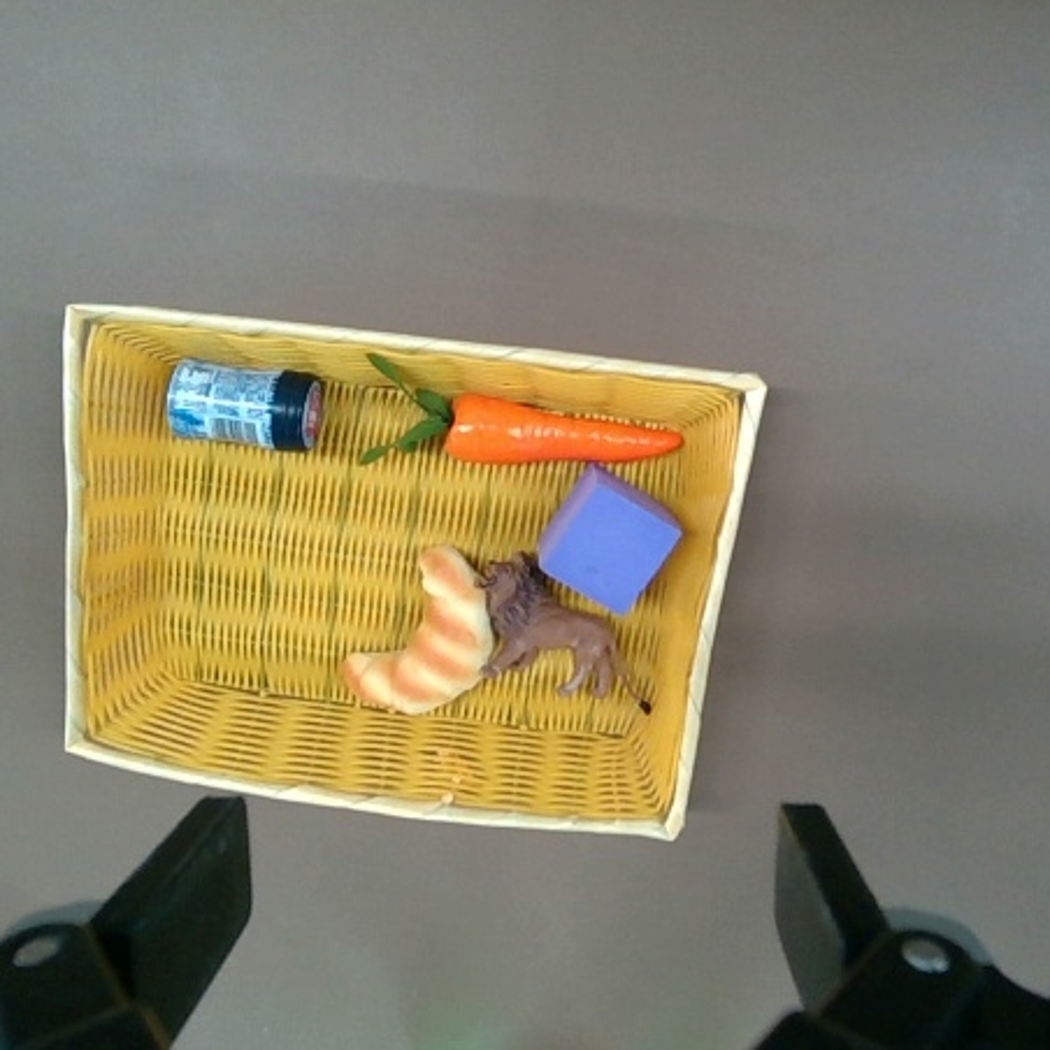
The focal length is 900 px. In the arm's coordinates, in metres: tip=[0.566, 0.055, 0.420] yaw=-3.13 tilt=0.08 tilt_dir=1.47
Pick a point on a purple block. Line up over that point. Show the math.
Purple block: at (609, 537)
Going straight down, the gripper lands at: (563, 465)
Error right in the image ≈ 0.027 m
Error up in the image ≈ -0.037 m
Image right, in the arm's axes = (cos(yaw), sin(yaw)) = (cos(-3.13), sin(-3.13)) = (-1.000, -0.012)
Image up, in the arm's axes = (-sin(yaw), cos(yaw)) = (0.012, -1.000)
Move = error right · image right + error up · image up = 0.027 · (-1.000, -0.012) + (-0.037) · (0.012, -1.000) = (-0.027, 0.037) m
Goal = tip + move = (0.566, 0.055) + (-0.027, 0.037) = (0.539, 0.092) m
Distance to move = √((-0.027)² + 0.037²) = 0.046 m
Lined up before moving (within 0.02 m)? 0.046 ≥ 0.02, so no
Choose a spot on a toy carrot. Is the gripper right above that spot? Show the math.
Toy carrot: at (486, 428)
Going straight down, the gripper lands at: (563, 465)
Error right in the image ≈ -0.046 m
Error up in the image ≈ 0.026 m
Image right, in the arm's axes = (cos(yaw), sin(yaw)) = (cos(-3.13), sin(-3.13)) = (-1.000, -0.012)
Image up, in the arm's axes = (-sin(yaw), cos(yaw)) = (0.012, -1.000)
Move = error right · image right + error up · image up = -0.046 · (-1.000, -0.012) + 0.026 · (0.012, -1.000) = (0.046, -0.025) m
Goal = tip + move = (0.566, 0.055) + (0.046, -0.025) = (0.612, 0.030) m
Distance to move = √(0.046² + (-0.025)²) = 0.052 m
Lined up (within 0.02 m)? 0.052 ≥ 0.02, so no
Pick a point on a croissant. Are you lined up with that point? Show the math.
Croissant: at (414, 679)
Going straight down, the gripper lands at: (563, 465)
Error right in the image ≈ -0.097 m
Error up in the image ≈ -0.136 m
Image right, in the arm's axes = (cos(yaw), sin(yaw)) = (cos(-3.13), sin(-3.13)) = (-1.000, -0.012)
Image up, in the arm's axes = (-sin(yaw), cos(yaw)) = (0.012, -1.000)
Move = error right · image right + error up · image up = -0.097 · (-1.000, -0.012) + (-0.136) · (0.012, -1.000) = (0.095, 0.137) m
Goal = tip + move = (0.566, 0.055) + (0.095, 0.137) = (0.661, 0.192) m
Distance to move = √(0.095² + 0.137²) = 0.167 m
Lined up (within 0.02 m)? 0.167 ≥ 0.02, so no
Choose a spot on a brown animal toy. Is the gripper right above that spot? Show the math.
Brown animal toy: at (533, 621)
Going straight down, the gripper lands at: (563, 465)
Error right in the image ≈ -0.021 m
Error up in the image ≈ -0.099 m
Image right, in the arm's axes = (cos(yaw), sin(yaw)) = (cos(-3.13), sin(-3.13)) = (-1.000, -0.012)
Image up, in the arm's axes = (-sin(yaw), cos(yaw)) = (0.012, -1.000)
Move = error right · image right + error up · image up = -0.021 · (-1.000, -0.012) + (-0.099) · (0.012, -1.000) = (0.020, 0.099) m
Goal = tip + move = (0.566, 0.055) + (0.020, 0.099) = (0.586, 0.154) m
Distance to move = √(0.020² + 0.099²) = 0.101 m
Lined up (within 0.02 m)? 0.101 ≥ 0.02, so no
